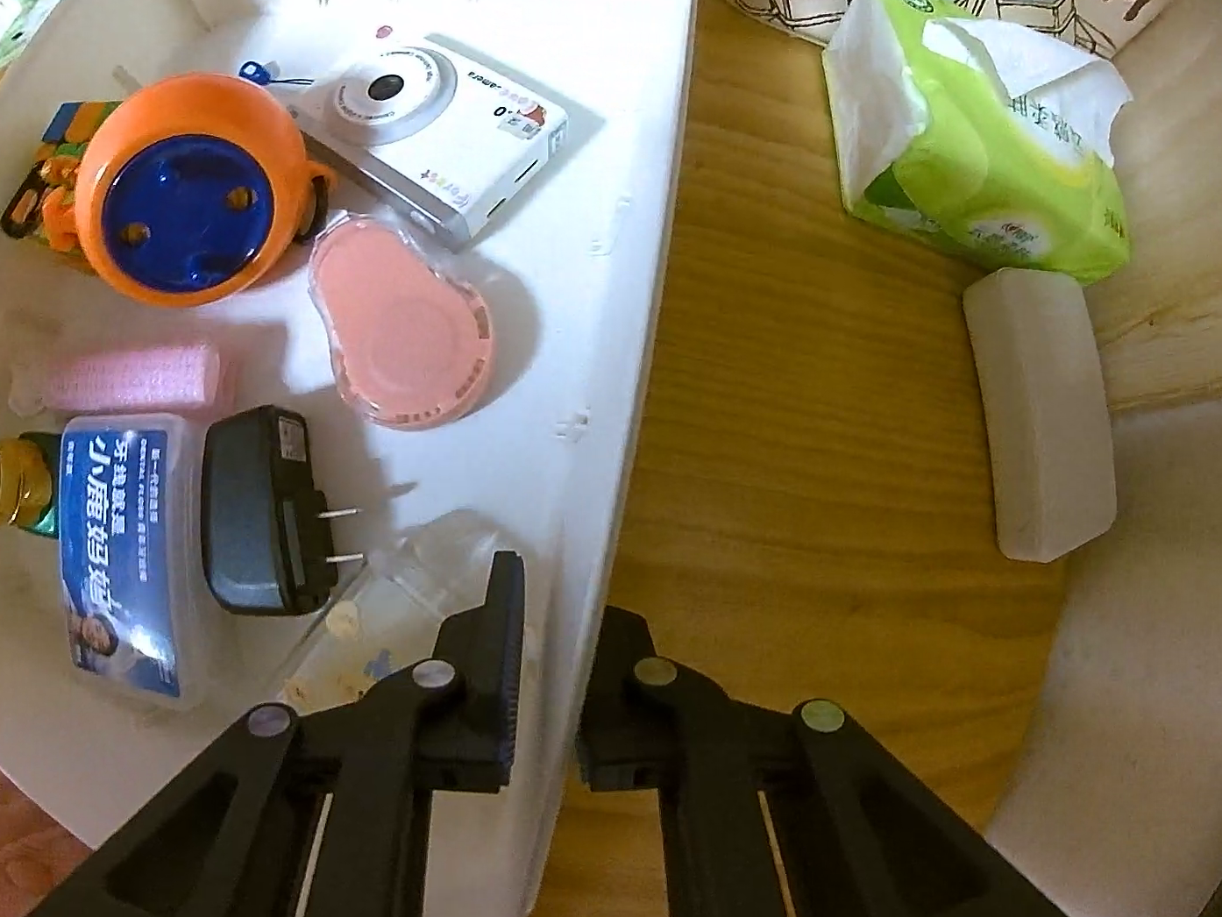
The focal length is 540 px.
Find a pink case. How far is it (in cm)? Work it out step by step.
Location: (405, 344)
Edge pixels: (341, 394), (434, 271)
Span in the image = √((434 - 341)² + (394 - 271)²) = 154 px
Physical span ≈ 4.5 cm
Distance = focal length × physical span / span in the image = 540 × 4.5 / 154 = 15.8 cm
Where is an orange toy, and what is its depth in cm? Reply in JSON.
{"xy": [195, 195], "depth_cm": 11.8}
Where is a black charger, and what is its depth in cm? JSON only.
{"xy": [265, 510], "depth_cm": 13.2}
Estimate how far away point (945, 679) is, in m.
0.146
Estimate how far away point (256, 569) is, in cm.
13.0
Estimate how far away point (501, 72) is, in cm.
17.4
